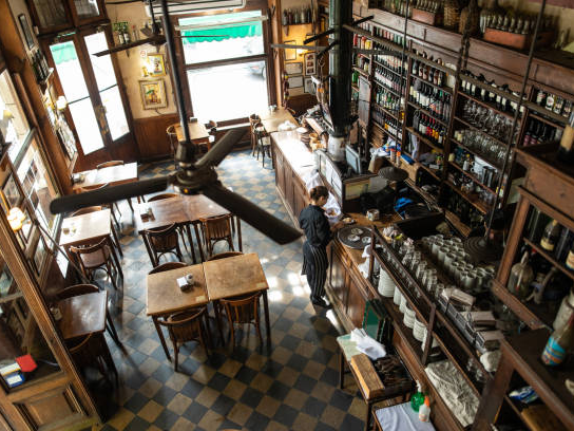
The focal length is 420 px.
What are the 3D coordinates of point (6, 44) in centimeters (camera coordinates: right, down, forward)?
(-398, -242, 587)

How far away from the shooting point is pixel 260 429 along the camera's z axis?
182 inches

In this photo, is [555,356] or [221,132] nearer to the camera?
[555,356]

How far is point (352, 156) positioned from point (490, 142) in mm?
1702

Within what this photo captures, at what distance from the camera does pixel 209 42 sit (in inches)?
398

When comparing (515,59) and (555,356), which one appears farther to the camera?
(515,59)

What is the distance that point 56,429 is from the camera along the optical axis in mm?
4696

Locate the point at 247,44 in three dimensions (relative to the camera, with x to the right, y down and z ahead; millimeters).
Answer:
(-979, -4207, 10332)

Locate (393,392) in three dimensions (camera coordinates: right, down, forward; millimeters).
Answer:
(1001, 1669, 3985)

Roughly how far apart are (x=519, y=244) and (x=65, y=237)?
6.09m

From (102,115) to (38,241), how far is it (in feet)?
13.9

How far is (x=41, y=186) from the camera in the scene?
259 inches

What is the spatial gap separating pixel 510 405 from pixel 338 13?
180 inches

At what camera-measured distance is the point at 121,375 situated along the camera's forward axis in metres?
5.32

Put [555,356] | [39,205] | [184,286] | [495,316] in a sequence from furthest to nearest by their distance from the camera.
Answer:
[39,205] → [184,286] → [495,316] → [555,356]

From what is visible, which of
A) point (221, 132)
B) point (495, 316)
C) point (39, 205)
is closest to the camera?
point (495, 316)

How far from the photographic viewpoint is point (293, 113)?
403 inches

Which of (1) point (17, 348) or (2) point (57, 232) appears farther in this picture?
(2) point (57, 232)

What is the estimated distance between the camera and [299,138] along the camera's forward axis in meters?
8.19

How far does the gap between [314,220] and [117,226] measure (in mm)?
4614

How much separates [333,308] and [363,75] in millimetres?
4777

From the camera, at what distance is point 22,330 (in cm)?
421

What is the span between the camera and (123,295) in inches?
258
